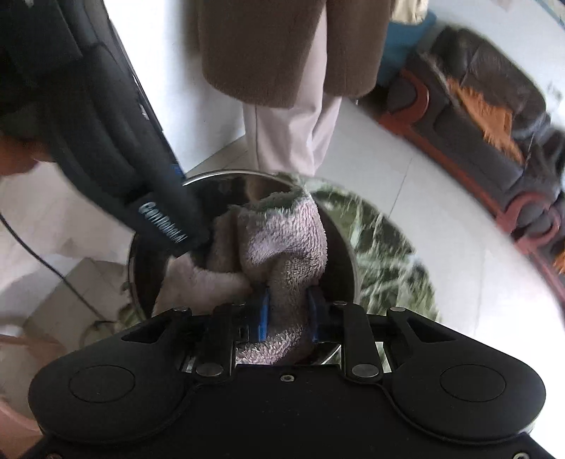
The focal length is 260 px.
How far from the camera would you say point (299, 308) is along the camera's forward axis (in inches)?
5.02

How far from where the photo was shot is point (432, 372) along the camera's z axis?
0.051m

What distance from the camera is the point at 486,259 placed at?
106.4cm

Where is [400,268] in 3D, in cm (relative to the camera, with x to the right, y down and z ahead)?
(11.1, 3.3, 24.4)

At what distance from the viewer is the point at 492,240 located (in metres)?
1.168

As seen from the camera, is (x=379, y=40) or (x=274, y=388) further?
(x=379, y=40)

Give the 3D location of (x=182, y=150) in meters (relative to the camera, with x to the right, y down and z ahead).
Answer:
(-0.310, -0.248, 0.706)

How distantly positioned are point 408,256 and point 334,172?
812 millimetres

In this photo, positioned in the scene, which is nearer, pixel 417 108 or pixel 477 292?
pixel 477 292

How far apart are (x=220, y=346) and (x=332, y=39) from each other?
0.533m

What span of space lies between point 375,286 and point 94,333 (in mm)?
689

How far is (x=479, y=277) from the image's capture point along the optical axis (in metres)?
0.979

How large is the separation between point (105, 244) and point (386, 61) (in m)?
1.582

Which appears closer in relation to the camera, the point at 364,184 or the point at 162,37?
the point at 162,37

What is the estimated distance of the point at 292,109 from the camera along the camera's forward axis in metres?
0.493

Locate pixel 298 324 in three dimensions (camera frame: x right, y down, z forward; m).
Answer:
(0.005, 0.044, 0.125)

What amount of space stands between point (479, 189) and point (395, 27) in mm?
1141

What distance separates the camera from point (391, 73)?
1.212 metres

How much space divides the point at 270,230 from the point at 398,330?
0.251ft

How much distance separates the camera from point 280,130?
21.12 inches

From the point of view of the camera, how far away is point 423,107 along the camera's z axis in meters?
1.144

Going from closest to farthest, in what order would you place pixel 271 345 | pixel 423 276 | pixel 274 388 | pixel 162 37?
pixel 274 388 → pixel 271 345 → pixel 423 276 → pixel 162 37

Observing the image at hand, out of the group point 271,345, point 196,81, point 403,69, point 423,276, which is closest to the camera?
point 271,345
